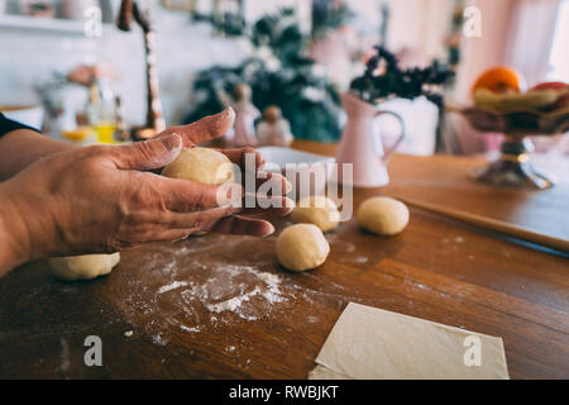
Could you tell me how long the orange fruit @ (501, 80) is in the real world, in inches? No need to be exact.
Around 3 inches long.

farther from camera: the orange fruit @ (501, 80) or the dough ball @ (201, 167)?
The orange fruit, it's more distant.

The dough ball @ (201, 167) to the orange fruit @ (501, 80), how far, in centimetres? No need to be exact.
Roughly 52 centimetres.

